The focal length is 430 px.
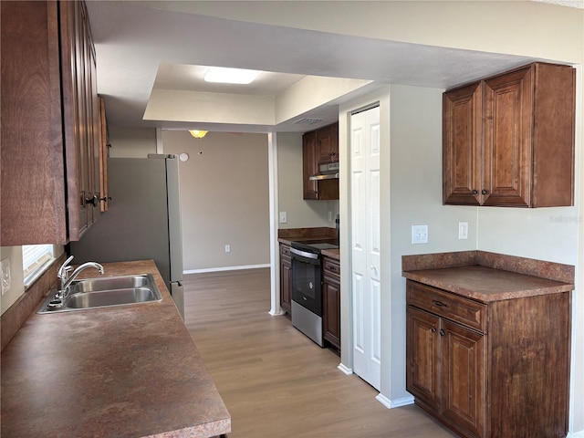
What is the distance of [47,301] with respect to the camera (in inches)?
90.0

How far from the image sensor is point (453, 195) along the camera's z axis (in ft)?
9.25

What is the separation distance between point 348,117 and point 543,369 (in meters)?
2.10

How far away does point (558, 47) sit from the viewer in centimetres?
227

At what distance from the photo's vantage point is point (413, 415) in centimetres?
275

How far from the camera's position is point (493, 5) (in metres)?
2.10

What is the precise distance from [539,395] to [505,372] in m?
0.31

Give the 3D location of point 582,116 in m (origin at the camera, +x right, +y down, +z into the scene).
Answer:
(1.59, -0.56, 2.34)

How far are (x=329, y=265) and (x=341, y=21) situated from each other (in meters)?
2.34

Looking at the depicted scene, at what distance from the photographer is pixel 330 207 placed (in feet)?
16.7

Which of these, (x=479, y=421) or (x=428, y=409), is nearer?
(x=479, y=421)

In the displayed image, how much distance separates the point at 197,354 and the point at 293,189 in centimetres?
360

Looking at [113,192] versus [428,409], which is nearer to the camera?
[428,409]

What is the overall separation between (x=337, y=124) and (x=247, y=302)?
8.70 ft

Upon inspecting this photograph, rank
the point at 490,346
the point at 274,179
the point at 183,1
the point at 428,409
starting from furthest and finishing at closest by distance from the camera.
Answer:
the point at 274,179
the point at 428,409
the point at 490,346
the point at 183,1

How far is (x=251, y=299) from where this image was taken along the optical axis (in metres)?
5.73

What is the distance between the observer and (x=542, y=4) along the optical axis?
7.30ft

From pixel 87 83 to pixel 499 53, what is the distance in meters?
1.88

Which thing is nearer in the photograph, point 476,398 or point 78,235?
point 78,235

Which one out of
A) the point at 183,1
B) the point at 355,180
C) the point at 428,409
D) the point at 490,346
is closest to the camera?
the point at 183,1

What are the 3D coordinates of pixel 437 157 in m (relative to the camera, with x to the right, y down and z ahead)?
(0.99, -0.42, 2.91)

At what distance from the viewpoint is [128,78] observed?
7.89 feet

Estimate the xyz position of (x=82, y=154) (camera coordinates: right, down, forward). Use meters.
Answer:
(-0.63, -0.19, 1.29)
